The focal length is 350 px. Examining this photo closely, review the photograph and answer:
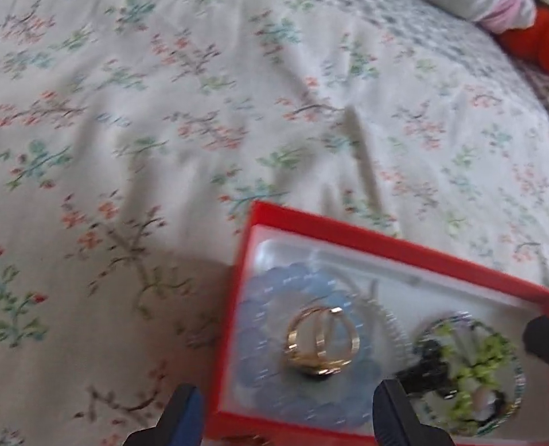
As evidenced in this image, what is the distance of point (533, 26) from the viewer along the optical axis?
0.626m

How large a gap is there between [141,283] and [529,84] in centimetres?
74.0

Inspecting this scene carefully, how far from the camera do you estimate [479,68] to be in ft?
1.487

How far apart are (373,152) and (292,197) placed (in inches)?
3.84

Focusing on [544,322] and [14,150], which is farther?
[14,150]

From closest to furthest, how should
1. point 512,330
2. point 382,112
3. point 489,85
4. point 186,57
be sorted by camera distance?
point 512,330 → point 186,57 → point 382,112 → point 489,85

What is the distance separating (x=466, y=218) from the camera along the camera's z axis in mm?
304

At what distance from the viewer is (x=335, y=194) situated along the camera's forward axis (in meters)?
0.273

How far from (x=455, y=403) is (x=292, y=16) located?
0.343m

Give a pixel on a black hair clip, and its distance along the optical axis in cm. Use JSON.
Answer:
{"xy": [426, 369], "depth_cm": 16.9}

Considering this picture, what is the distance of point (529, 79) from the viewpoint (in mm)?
644

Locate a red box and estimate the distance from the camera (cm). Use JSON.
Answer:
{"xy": [311, 436], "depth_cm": 13.2}

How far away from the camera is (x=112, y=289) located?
187mm

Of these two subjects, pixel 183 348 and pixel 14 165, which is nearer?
pixel 183 348

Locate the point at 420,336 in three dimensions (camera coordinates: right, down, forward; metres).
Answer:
(0.069, 0.052, 0.185)

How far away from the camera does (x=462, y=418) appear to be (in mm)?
162

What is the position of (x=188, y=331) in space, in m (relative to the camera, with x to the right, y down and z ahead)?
(-0.041, 0.050, 0.190)

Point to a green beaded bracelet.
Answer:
(477, 372)

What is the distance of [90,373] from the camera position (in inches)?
6.27

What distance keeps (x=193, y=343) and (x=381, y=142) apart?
234mm

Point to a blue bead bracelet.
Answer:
(260, 303)
